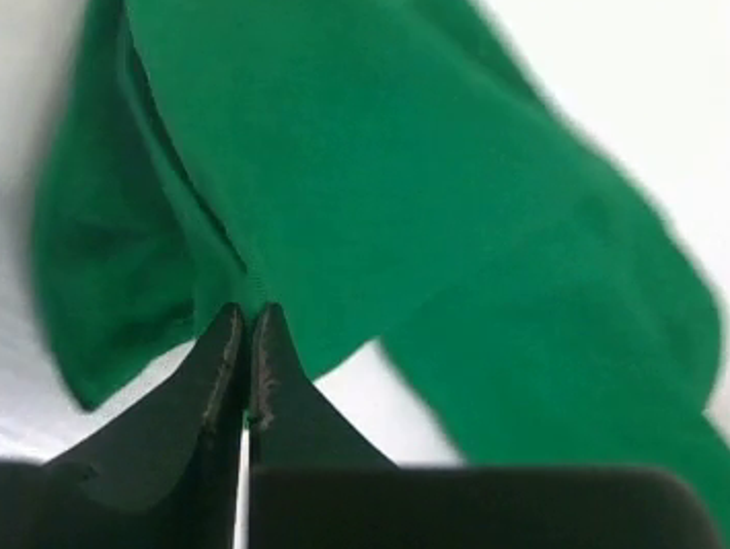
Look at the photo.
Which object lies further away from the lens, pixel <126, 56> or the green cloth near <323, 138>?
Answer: green cloth near <323, 138>
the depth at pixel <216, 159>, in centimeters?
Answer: 20.7
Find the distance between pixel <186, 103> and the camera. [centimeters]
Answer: 20.0
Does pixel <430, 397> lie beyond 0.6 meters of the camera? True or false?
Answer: false
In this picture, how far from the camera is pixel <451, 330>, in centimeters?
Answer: 31.0
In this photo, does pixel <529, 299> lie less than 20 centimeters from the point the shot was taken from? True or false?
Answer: false
